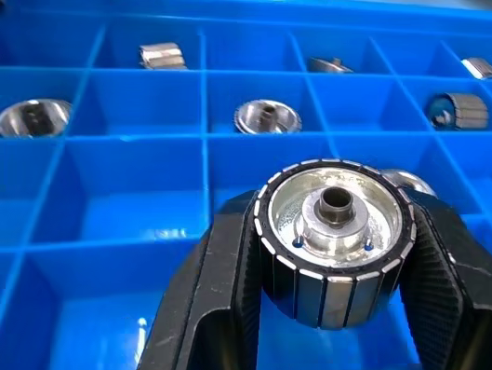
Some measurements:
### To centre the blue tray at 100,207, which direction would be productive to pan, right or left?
left

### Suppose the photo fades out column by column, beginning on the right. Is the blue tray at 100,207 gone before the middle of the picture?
no

